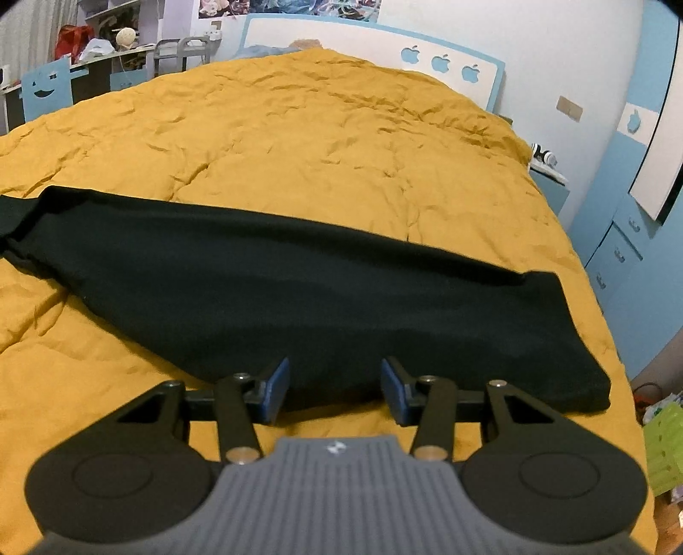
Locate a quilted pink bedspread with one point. No quilted pink bedspread in this image.
Can you see the blue-and-white headboard? Yes.
What is the direct line distance between the spot at x=159, y=340 and the mustard-yellow bedspread seen at x=320, y=135 (inches)? Round it. Spell it out. Twenty-five inches.
